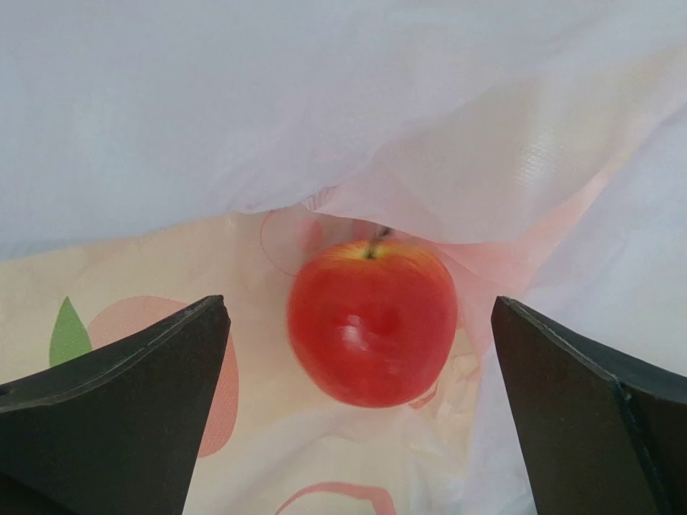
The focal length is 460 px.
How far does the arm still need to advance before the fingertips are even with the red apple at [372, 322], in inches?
approx. 0.6 in
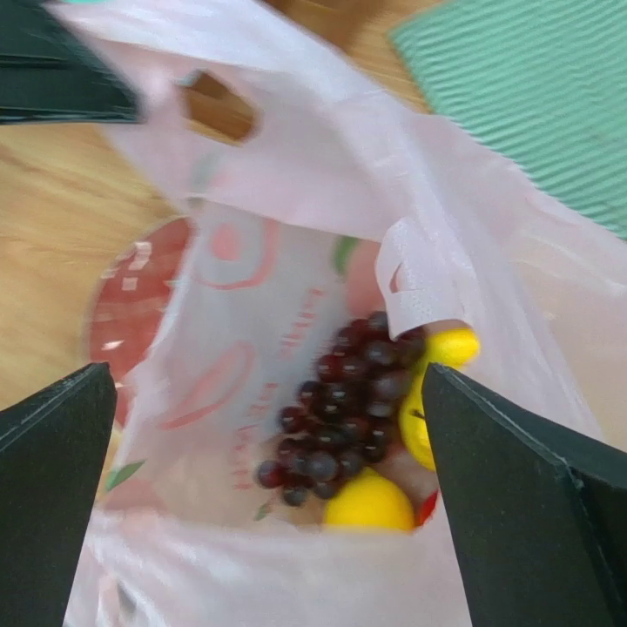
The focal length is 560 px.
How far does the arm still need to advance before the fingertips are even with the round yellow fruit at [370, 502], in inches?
approx. 2.3 in
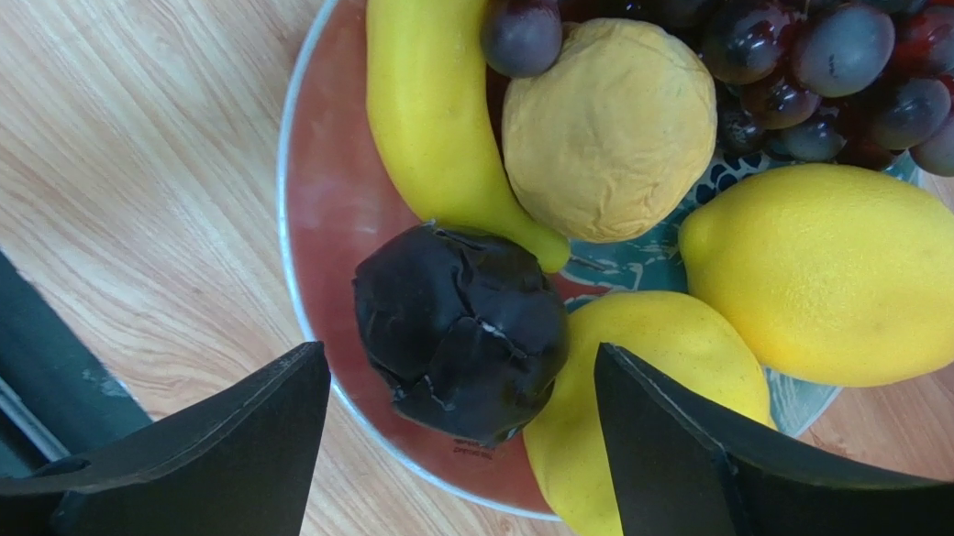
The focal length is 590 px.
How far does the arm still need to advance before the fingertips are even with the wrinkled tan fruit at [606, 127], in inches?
approx. 1.6 in
